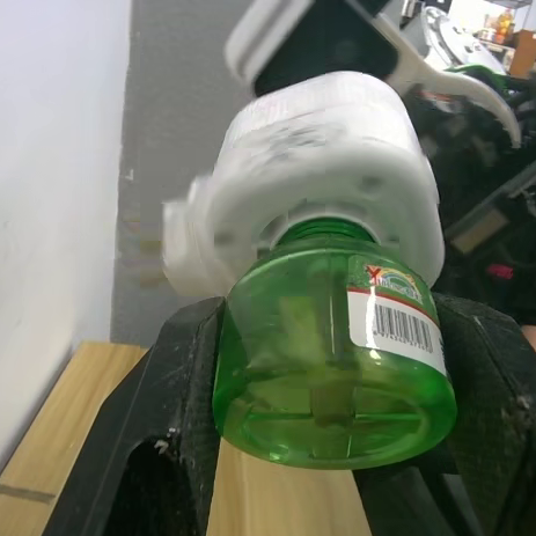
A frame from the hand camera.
Q1. Can you estimate how wide the bottle actually is? In inches, please. Format: JSON
A1. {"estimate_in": 1.5}

Q2. Estimate, in the real 3D scene, the distance from the white mosquito repellent heater to the bottle. In inches, please. Format: JSON
A2. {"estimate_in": 1.8}

Q3. If I'm looking through this camera, how far away is the bottle? In inches, please. Format: JSON
A3. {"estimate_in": 2.6}

